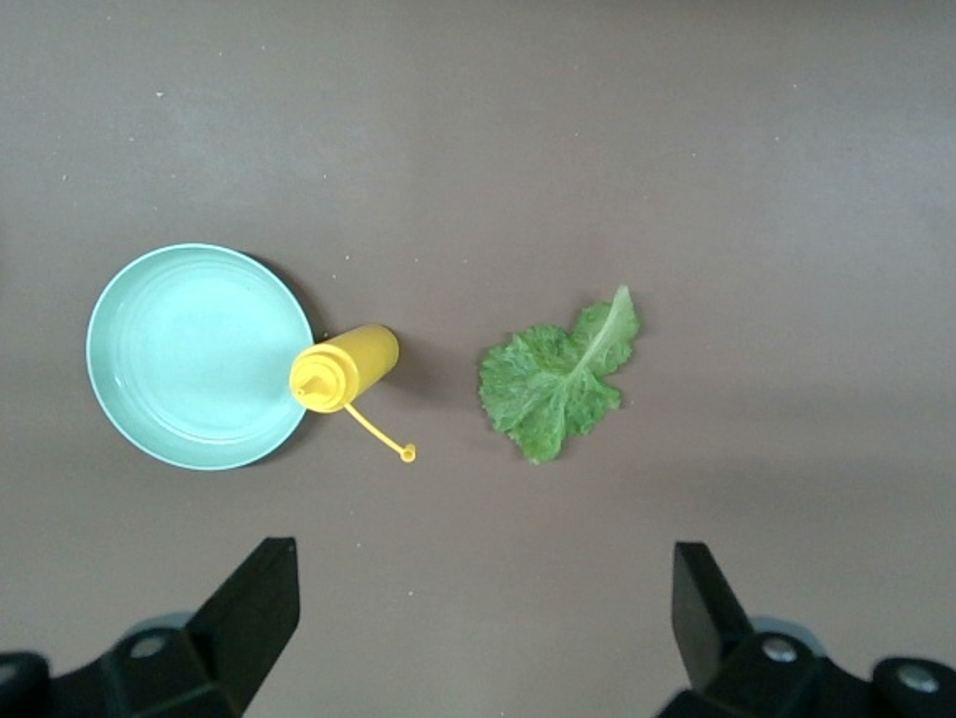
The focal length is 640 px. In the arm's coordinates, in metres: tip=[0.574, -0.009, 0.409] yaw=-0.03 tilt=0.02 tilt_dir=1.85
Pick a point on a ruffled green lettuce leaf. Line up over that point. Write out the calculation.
Ruffled green lettuce leaf: at (561, 381)
Spot straight below the gripper: (520, 350)
Gap right in the image: about 0.036 m
Gap up in the image: about -0.027 m
Image right, in the arm's axes = (cos(yaw), sin(yaw)) = (cos(-0.03), sin(-0.03)) = (1.000, -0.030)
Image up, in the arm's axes = (-sin(yaw), cos(yaw)) = (0.030, 1.000)
Move = gap right * image right + gap up * image up = 0.036 * (1.000, -0.030) + (-0.027) * (0.030, 1.000) = (0.035, -0.028) m
Target = tip + move = (0.574, -0.009) + (0.035, -0.028) = (0.609, -0.037) m
Length of the move = sqrt(0.035^2 + (-0.028)^2) = 0.045 m
Lined up before the move (within 0.02 m)? 0.045 >= 0.02, so no
